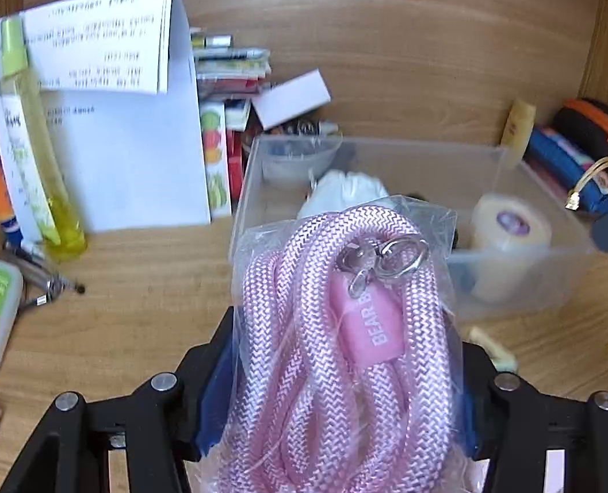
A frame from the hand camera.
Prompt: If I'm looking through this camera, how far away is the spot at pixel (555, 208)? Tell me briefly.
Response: Roughly 24 centimetres.

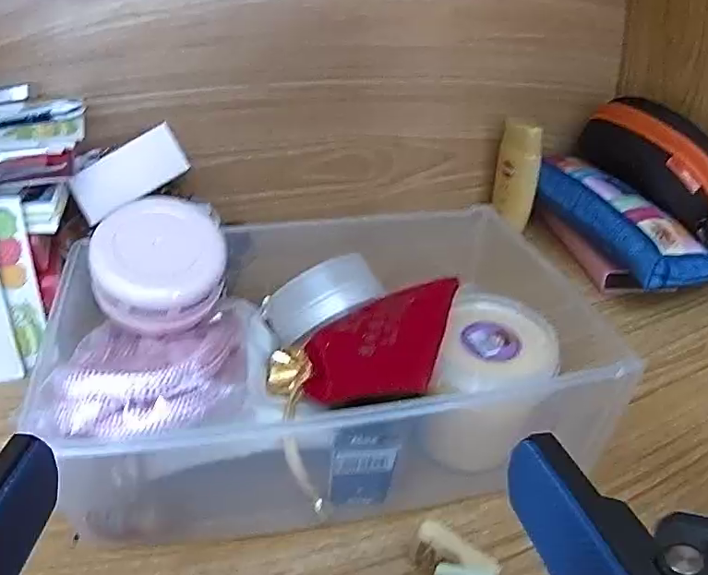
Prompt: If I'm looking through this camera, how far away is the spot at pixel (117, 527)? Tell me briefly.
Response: Roughly 21 centimetres.

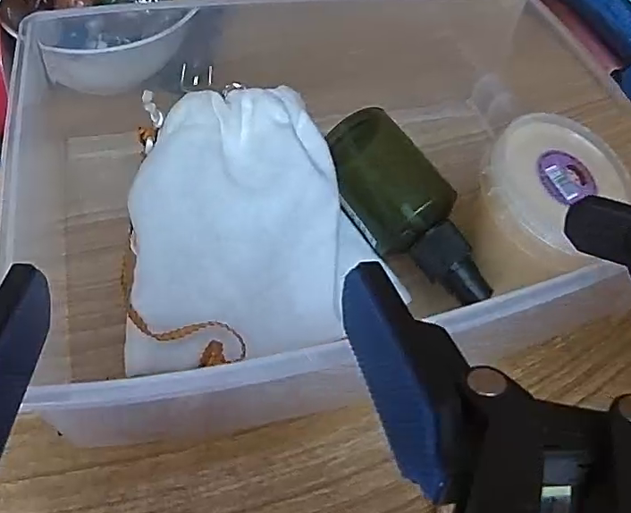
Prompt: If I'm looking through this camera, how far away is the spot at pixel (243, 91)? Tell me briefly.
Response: Roughly 19 centimetres.

